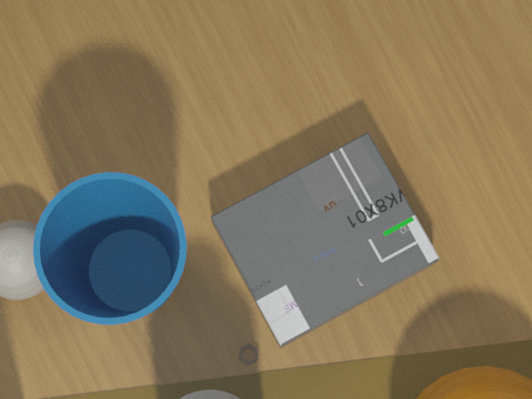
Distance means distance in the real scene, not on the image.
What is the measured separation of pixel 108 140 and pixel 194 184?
0.050 metres

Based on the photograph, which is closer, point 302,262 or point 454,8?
point 302,262

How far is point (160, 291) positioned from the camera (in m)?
0.724

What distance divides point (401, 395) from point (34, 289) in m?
0.191

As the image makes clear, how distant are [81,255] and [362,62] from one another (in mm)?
178

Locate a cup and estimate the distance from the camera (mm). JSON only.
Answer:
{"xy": [110, 248], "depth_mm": 727}

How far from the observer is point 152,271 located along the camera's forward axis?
28.57 inches

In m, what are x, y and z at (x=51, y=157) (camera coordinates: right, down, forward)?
(-0.111, -0.022, 0.739)

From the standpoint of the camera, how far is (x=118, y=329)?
0.725 meters

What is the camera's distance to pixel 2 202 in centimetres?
73.5

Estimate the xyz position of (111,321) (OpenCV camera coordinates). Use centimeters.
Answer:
(-6.8, 5.4, 62.8)

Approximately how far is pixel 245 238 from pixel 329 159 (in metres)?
0.058

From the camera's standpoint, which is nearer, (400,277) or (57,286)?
(57,286)

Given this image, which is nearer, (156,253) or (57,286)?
(57,286)

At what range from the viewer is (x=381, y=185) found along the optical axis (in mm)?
708

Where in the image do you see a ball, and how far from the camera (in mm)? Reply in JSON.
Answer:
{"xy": [17, 261], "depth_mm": 691}

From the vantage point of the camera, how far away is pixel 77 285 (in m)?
0.691

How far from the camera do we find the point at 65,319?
0.726m

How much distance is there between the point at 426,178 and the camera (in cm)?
73.7
